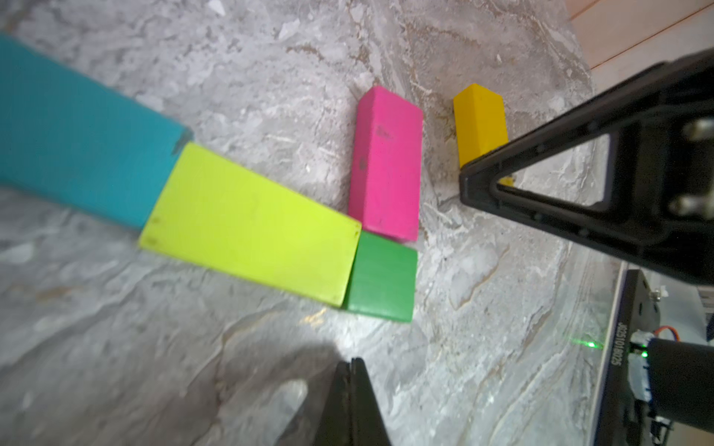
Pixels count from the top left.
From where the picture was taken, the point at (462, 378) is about 0.130 metres away.
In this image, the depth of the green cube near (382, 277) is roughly 0.095 metres.
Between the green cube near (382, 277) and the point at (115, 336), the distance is 0.081 metres.
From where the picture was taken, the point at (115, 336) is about 0.067 metres away.
